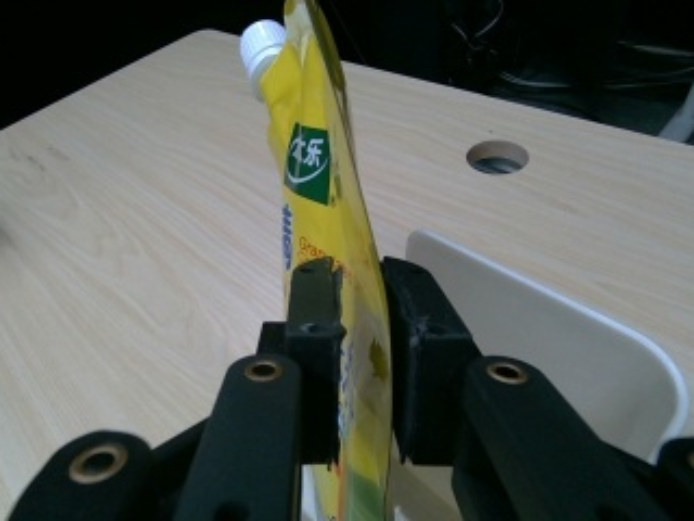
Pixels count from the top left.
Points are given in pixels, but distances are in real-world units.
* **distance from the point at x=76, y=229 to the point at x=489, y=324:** 0.37 metres
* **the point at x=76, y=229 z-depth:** 0.41 metres
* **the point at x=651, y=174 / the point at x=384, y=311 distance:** 0.37 metres
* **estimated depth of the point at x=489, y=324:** 0.22 metres
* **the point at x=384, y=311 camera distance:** 0.09 metres
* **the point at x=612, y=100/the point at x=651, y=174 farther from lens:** the point at x=612, y=100
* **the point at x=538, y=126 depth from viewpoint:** 0.43 metres
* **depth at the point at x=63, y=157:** 0.51 metres
